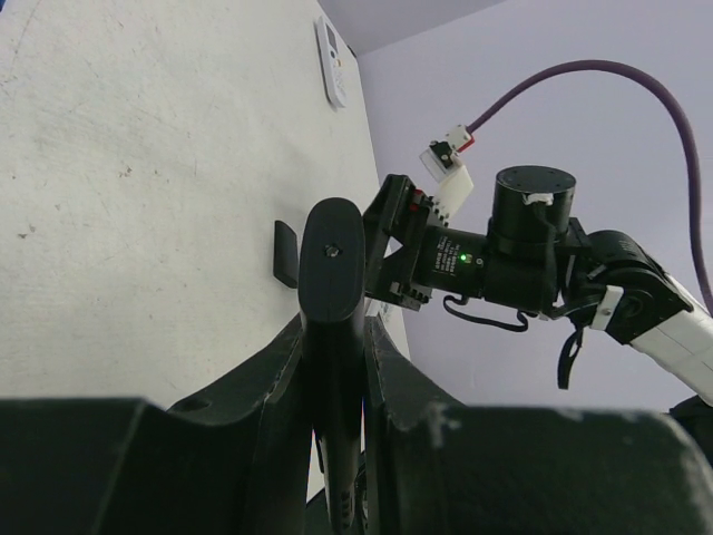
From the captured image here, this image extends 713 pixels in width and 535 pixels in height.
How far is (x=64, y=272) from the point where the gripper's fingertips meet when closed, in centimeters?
16.0

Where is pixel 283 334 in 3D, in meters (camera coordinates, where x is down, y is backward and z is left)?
(0.017, -0.117, 0.019)

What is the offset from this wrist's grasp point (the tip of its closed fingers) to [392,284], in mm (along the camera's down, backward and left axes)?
(-7, -227, -38)

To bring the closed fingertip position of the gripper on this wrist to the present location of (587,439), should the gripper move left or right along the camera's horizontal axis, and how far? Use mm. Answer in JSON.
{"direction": "right", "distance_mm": 23}

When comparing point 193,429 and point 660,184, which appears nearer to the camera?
point 193,429

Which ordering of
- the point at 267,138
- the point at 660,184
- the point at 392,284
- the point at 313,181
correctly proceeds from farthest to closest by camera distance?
the point at 660,184 → the point at 313,181 → the point at 267,138 → the point at 392,284

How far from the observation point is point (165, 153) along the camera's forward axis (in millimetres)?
309

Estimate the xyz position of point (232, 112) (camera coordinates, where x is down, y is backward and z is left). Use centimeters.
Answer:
(-14.9, -40.5, 11.3)

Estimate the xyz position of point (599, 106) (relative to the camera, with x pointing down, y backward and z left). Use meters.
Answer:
(-0.296, -0.774, -0.439)

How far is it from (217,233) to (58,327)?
152 millimetres

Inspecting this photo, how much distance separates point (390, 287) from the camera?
38.0cm

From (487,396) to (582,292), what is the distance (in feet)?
1.741

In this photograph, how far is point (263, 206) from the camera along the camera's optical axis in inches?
16.78

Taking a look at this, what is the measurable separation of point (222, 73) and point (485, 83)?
615mm

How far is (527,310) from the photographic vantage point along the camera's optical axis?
35.2cm

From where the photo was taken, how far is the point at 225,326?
33.5 cm

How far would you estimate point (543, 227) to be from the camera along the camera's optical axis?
0.319 metres

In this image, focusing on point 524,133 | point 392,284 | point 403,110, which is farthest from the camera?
point 403,110

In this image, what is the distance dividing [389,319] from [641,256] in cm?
40.0

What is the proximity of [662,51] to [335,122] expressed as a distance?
0.579 meters

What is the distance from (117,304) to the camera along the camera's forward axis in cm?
24.7

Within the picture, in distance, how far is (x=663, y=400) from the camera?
712mm

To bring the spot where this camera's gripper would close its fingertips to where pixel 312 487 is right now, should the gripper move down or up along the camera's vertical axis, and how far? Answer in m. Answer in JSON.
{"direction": "down", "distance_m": 0.017}

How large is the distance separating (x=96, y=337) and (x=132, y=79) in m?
0.175

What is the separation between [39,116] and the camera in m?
0.225

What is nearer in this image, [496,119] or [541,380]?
[541,380]

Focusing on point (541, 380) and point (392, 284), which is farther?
point (541, 380)
